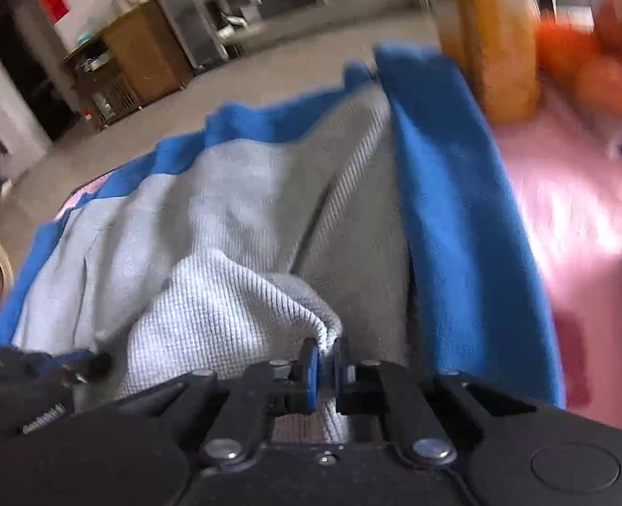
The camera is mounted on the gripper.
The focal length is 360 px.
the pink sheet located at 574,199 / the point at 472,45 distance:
13.3 cm
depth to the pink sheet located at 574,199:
17.9 cm
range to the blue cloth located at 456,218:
15.8 cm
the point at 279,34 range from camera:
186.1 cm
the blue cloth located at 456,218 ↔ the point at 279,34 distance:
216.6 cm
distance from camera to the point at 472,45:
21.0 cm
